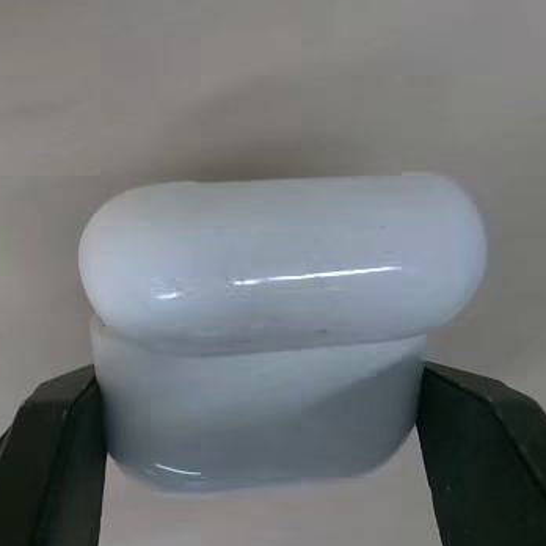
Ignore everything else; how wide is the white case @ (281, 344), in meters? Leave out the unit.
0.047
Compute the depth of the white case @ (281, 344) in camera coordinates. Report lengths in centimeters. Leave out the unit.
8.1
